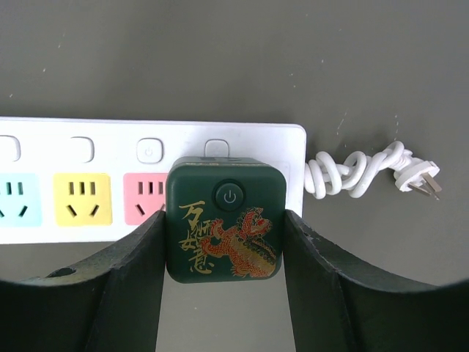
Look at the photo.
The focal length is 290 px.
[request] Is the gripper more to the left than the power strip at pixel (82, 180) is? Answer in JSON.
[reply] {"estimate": false}
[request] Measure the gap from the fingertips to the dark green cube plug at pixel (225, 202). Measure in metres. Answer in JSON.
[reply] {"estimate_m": 0.024}
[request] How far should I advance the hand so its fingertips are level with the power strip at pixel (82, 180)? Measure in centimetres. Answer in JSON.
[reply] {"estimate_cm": 3.0}
